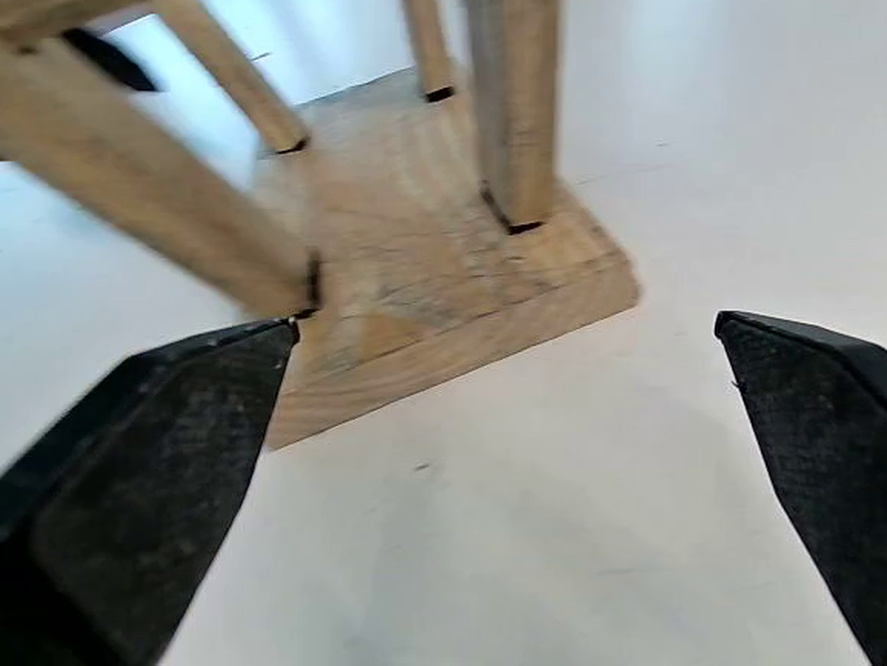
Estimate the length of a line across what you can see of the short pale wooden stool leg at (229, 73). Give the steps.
Actual size ≈ 1.8 cm
Endpoints: (219, 82), (247, 58)
Apparent size = √((247 - 219)² + (82 - 58)²) = 37 px
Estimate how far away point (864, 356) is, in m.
0.06
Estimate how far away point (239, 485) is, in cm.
7.8
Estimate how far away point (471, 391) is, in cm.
16.1
